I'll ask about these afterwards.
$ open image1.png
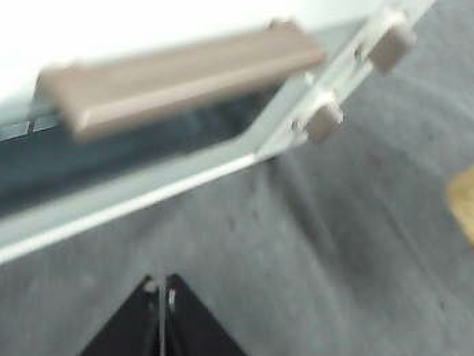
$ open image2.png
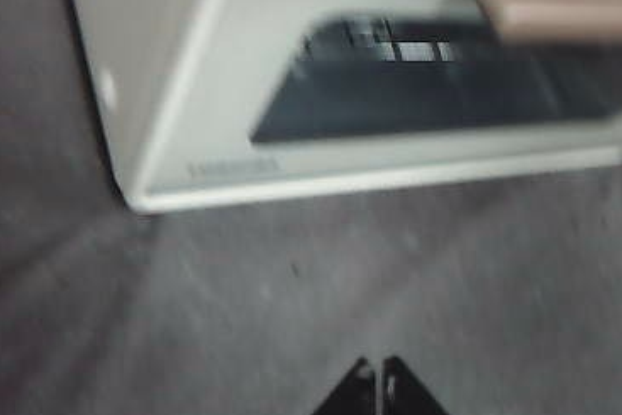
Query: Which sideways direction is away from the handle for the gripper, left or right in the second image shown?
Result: left
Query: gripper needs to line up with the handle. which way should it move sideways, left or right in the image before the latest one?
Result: left
